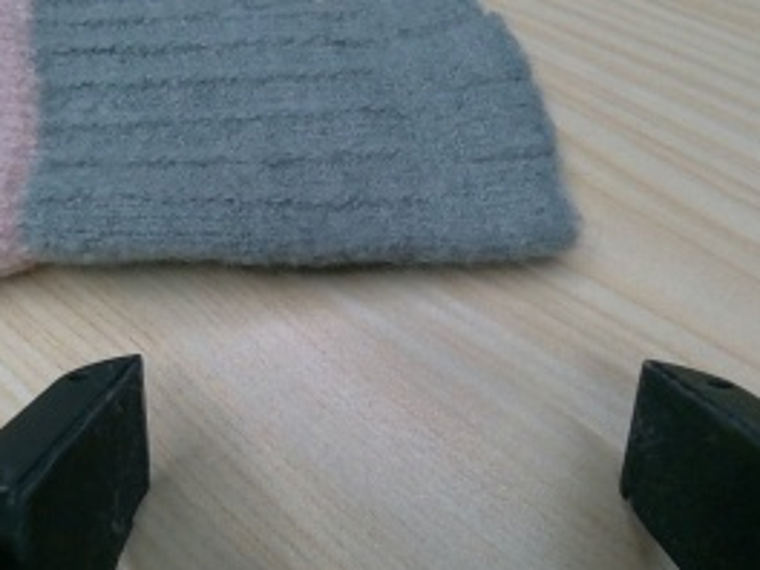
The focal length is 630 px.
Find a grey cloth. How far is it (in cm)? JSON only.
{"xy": [306, 133], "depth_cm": 14.2}
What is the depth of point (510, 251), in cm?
12.4
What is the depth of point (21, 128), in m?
0.14
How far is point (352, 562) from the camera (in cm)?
9.7
